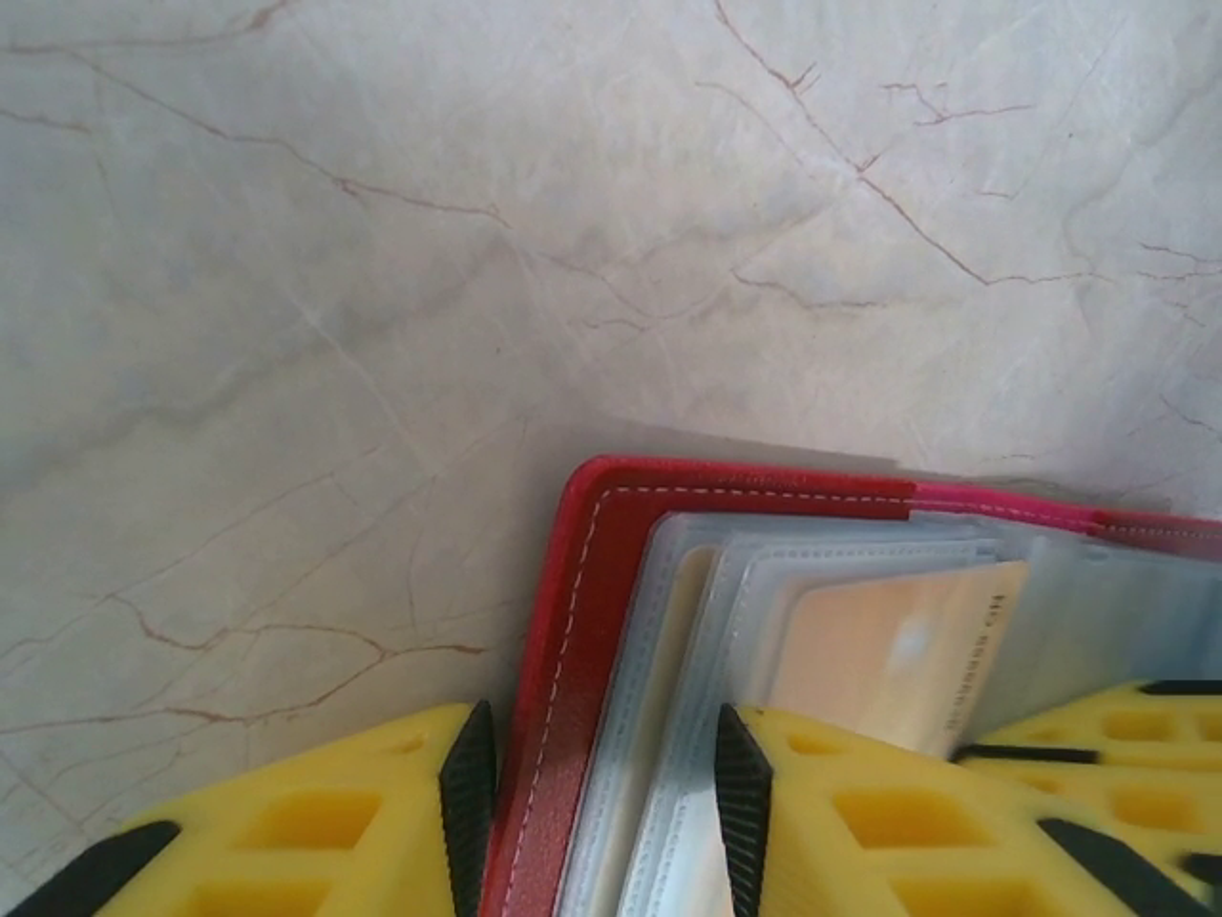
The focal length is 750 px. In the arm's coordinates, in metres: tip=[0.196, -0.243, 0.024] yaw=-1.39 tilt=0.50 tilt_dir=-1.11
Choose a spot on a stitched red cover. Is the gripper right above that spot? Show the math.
Stitched red cover: at (617, 495)
Spot straight below the gripper: (606, 744)
Error right in the image ~ 0.003 m
Error up in the image ~ 0.032 m
Image right, in the arm's axes = (cos(yaw), sin(yaw)) = (cos(-1.39), sin(-1.39)) = (0.180, -0.984)
Image up, in the arm's axes = (-sin(yaw), cos(yaw)) = (0.984, 0.180)
Move = error right * image right + error up * image up = 0.003 * (0.180, -0.984) + 0.032 * (0.984, 0.180) = (0.032, 0.003) m
Target = tip + move = (0.196, -0.243) + (0.032, 0.003) = (0.228, -0.240) m
Length of the move = sqrt(0.032**2 + 0.003**2) = 0.032 m
Lined up (within 0.02 m)? 0.032 >= 0.02, so no
